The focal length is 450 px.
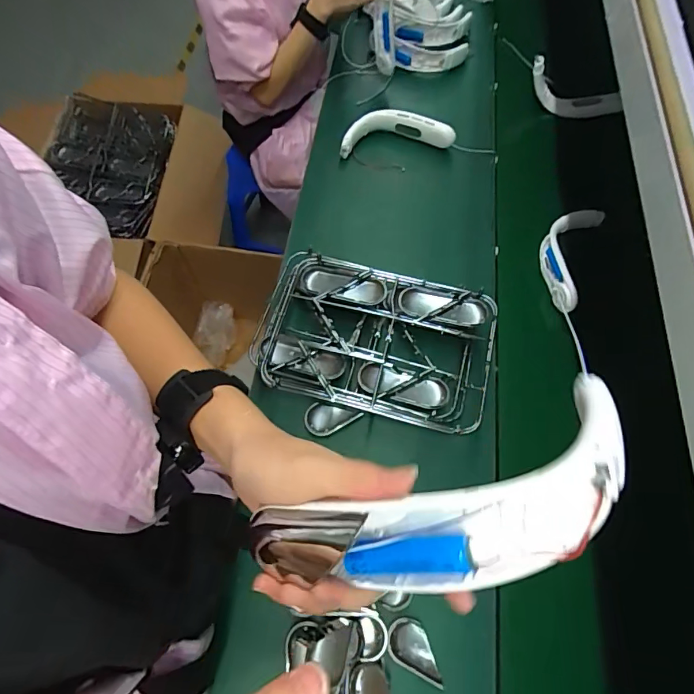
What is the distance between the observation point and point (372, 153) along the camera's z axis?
3.129 feet

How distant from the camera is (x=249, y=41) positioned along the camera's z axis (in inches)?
35.81

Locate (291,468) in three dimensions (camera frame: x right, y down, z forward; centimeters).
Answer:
(-3.0, 6.5, 24.2)

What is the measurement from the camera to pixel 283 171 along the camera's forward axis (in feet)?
3.763

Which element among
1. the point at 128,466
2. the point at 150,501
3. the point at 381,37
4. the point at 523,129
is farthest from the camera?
the point at 523,129

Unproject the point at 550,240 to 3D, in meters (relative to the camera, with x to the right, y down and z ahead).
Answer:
(0.395, -0.207, 0.874)

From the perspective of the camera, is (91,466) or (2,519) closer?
(2,519)

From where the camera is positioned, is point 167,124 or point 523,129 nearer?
point 523,129

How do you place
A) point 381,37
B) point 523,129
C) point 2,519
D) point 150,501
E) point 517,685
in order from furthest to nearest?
point 523,129, point 381,37, point 517,685, point 150,501, point 2,519

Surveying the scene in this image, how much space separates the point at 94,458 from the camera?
8.65 inches

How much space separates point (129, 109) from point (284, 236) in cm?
70.9

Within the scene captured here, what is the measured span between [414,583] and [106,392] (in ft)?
0.606

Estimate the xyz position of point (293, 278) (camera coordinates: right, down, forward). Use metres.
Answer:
(-0.091, -0.115, 0.758)

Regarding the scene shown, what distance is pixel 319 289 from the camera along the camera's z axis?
2.406 ft

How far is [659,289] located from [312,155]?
80.4 cm

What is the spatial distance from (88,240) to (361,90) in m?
1.009

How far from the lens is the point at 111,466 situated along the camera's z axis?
23.1 centimetres

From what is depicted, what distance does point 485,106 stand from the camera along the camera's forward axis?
1.129m

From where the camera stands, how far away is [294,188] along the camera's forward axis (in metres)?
1.198

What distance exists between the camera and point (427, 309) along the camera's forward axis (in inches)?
28.51

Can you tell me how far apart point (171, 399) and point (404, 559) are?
0.189 meters

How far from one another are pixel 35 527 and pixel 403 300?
586 millimetres

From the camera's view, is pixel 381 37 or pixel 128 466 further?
pixel 381 37
